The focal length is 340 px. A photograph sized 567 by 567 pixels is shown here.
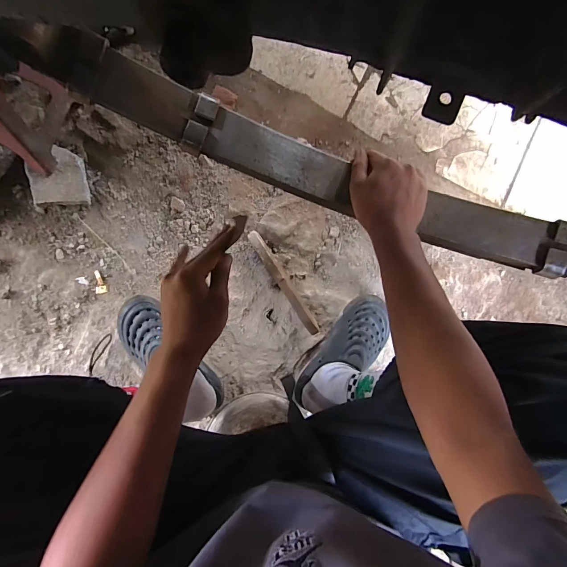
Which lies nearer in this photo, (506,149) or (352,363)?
(352,363)

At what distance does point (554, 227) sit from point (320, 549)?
470 millimetres

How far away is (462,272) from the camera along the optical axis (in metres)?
0.74

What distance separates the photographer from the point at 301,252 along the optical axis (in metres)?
0.71

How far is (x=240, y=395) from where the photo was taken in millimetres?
720

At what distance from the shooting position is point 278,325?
28.51 inches

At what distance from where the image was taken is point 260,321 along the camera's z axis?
72.3 cm

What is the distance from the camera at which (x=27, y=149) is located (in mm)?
611

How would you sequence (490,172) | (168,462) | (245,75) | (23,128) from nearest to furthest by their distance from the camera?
(168,462) < (23,128) < (245,75) < (490,172)

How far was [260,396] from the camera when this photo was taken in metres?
0.72

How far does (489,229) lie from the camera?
18.70 inches

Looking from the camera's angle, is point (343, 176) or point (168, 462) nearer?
point (168, 462)

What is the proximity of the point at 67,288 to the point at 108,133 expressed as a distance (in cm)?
31.8

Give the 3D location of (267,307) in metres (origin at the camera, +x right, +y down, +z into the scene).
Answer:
(-0.034, 0.051, 0.720)

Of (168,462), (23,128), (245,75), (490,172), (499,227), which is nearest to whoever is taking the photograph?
(168,462)

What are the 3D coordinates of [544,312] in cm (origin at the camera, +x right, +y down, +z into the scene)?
(59.9, 6.7, 79.1)

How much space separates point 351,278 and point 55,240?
0.61 meters

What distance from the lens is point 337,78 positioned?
73.8cm

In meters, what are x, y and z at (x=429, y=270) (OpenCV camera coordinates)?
(0.174, -0.015, 0.413)

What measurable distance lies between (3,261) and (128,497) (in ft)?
1.99

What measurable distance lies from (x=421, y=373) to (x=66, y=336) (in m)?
0.68

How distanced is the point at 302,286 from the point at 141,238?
1.127 feet
